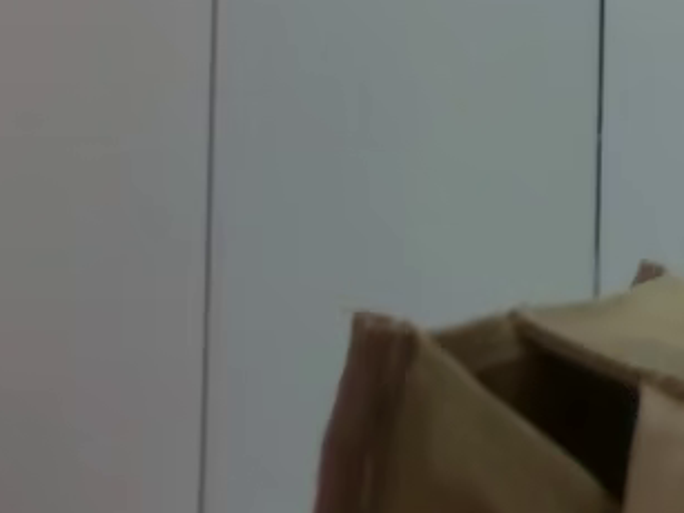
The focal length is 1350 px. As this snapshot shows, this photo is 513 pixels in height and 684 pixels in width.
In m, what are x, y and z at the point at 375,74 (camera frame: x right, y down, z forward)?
(0.018, -0.096, 0.714)

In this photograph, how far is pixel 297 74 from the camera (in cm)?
65.4

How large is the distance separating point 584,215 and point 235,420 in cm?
42.2

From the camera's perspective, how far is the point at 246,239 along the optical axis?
624 mm

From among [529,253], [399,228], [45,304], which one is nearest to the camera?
[45,304]

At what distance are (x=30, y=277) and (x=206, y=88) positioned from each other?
12.9 cm

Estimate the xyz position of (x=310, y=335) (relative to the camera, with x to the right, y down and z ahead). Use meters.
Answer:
(-0.015, 0.039, 0.670)

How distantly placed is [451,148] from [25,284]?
0.336 m

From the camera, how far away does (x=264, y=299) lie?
2.090 ft

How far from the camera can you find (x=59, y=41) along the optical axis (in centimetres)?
52.4

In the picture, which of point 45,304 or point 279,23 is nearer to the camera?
point 45,304

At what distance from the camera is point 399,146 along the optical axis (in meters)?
0.738

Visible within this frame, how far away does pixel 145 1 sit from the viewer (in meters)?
0.563

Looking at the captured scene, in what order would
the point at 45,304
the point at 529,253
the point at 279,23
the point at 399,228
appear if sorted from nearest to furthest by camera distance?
the point at 45,304 < the point at 279,23 < the point at 399,228 < the point at 529,253

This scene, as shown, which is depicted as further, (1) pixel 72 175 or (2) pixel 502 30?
(2) pixel 502 30

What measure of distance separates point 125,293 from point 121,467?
7.1cm

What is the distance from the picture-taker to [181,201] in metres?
0.587

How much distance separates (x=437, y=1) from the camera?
30.40 inches

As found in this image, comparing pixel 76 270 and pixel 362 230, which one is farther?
pixel 362 230

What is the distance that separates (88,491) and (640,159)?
0.548 metres

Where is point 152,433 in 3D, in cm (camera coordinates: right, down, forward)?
(-7.9, 7.4, 57.8)

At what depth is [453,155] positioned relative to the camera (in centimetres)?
79.2
